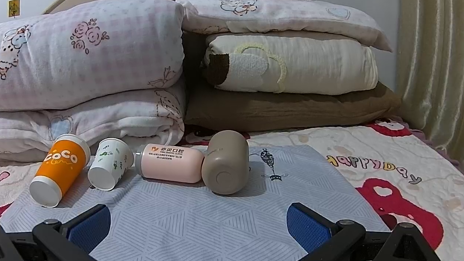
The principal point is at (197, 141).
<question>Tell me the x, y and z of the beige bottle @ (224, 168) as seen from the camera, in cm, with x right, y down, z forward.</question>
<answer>[4.3, 3.6, 41.0]</answer>
